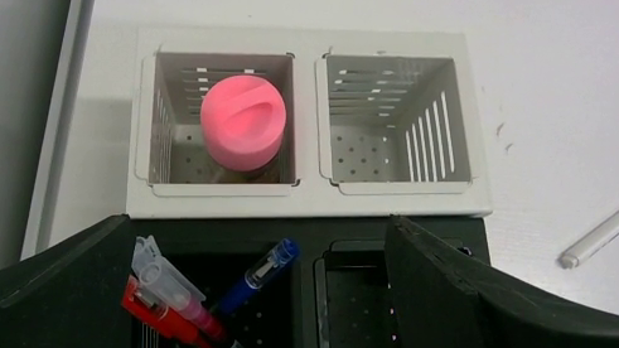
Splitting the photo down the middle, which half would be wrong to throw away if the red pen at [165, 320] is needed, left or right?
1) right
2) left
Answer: 2
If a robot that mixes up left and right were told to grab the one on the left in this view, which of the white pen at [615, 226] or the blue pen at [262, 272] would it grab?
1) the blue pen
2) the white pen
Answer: 2
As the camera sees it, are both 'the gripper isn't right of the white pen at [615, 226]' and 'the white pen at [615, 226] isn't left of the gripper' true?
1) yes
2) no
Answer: 1
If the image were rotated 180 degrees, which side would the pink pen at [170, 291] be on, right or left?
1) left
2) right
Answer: 2
